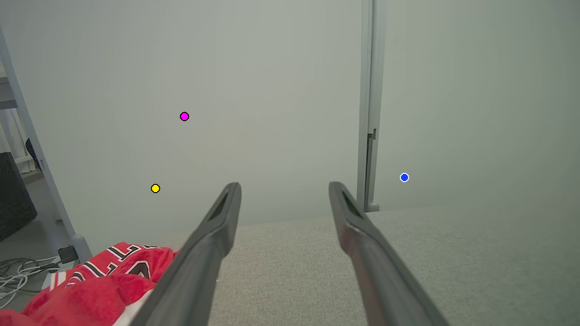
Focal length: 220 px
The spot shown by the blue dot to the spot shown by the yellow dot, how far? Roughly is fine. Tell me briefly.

About 32 inches, straight-line.

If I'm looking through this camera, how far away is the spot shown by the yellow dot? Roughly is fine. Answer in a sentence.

It's roughly 27 inches from the lens.

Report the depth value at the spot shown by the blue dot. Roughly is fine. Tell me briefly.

Looks like 30 inches.

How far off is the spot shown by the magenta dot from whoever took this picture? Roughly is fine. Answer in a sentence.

It's about 25 inches away.

